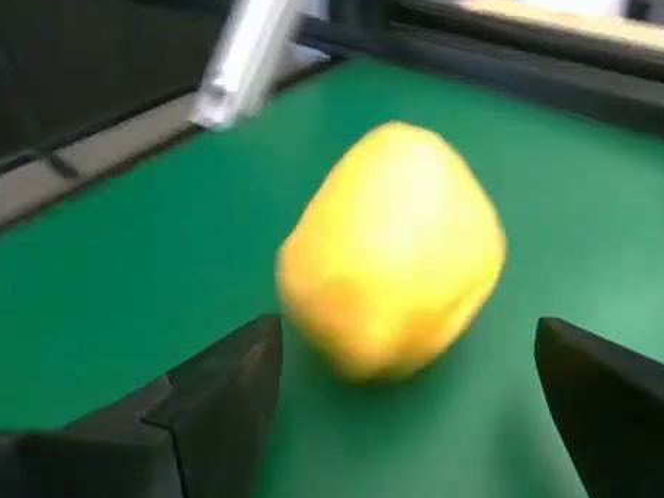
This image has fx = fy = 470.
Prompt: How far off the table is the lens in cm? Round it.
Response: 11 centimeters

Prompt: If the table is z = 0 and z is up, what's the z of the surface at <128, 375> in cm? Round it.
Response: 0 centimeters

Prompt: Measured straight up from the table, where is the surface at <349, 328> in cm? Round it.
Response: 3 centimeters

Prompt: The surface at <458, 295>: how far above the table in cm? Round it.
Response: 3 centimeters

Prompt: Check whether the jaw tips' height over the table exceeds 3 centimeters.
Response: Nope

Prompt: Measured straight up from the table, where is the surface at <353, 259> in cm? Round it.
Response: 4 centimeters

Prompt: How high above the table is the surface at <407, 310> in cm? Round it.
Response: 3 centimeters

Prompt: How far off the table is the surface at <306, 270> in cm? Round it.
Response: 3 centimeters

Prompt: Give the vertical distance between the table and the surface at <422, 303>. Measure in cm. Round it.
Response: 3 centimeters

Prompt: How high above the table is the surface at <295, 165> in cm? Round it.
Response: 0 centimeters

